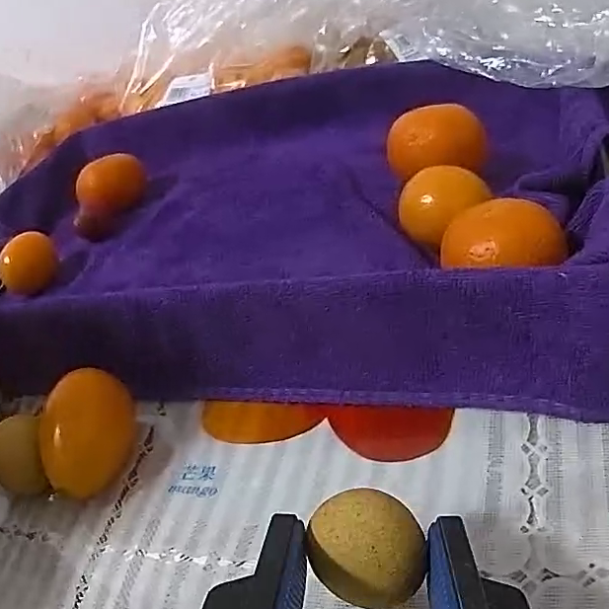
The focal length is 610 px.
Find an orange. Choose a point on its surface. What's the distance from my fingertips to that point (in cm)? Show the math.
Where the fingertips would meet: at (370, 546), depth ≈ 12.9 cm
Orange: at (510, 230), depth ≈ 17.4 cm
Forward = object depth - fingertip depth = 17.4 - 12.9 = 4.5 cm
Right of the fingertips ≈ 4.2 cm
Down from the fingertips ≈ -8.1 cm
Distance = √(forward² + right² + down²) = √(4.5² + 4.2² + (-8.1)²) = 10.2 cm
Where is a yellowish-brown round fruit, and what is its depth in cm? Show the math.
Position in the image: (362, 537)
Opposite edges: (366, 489), (366, 607)
Apparent size = 607 - 489 = 118 px
Actual size ≈ 2.3 cm
Distance from the camera = focal length × actual size / apparent size = 610 × 2.3 / 118 = 11.9 cm
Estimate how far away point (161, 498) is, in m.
0.175
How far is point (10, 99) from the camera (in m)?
0.412
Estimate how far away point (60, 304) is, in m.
0.196
